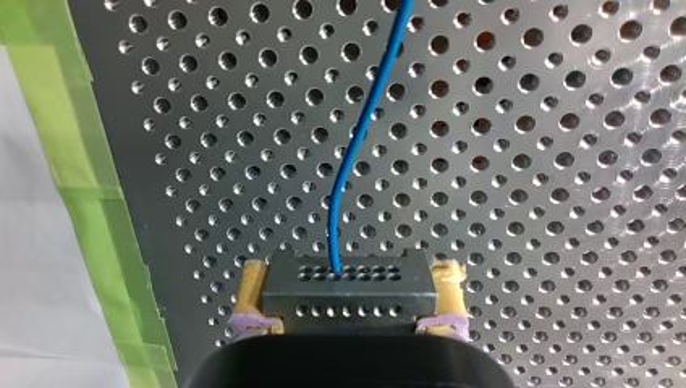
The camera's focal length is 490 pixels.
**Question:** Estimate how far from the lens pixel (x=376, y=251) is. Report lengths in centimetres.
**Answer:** I'd estimate 28.3 cm.

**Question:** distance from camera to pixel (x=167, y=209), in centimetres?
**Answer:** The camera is 28.6 cm from pixel (x=167, y=209).

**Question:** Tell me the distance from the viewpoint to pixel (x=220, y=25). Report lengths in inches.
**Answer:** 9.0 in from the camera.

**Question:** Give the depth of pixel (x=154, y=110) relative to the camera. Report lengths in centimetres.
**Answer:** 25.4 cm or so.

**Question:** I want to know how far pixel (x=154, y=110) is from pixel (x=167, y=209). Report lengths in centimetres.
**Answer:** That's roughly 6.1 cm.

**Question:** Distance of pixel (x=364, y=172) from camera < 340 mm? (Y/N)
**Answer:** Y

